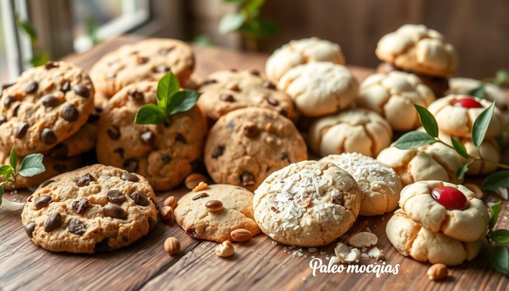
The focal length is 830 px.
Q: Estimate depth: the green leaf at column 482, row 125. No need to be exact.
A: 52 cm.
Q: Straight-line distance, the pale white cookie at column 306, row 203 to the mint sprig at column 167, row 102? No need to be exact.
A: 13 cm.
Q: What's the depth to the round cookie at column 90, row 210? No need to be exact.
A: 49 cm.
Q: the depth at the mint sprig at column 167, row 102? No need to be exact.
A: 55 cm.
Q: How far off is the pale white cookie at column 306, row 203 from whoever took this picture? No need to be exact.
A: 49 cm.
